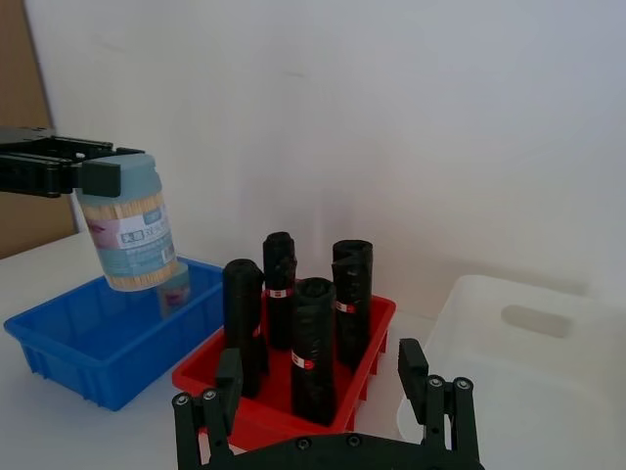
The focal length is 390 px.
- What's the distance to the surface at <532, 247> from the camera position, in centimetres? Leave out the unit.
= 49.5
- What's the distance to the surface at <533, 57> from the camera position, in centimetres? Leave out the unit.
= 42.5
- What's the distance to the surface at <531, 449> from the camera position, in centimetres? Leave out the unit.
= 38.0
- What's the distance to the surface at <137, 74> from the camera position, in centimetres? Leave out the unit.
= 68.2
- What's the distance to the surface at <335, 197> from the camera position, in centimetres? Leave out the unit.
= 60.1
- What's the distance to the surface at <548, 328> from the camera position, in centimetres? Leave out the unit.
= 45.7
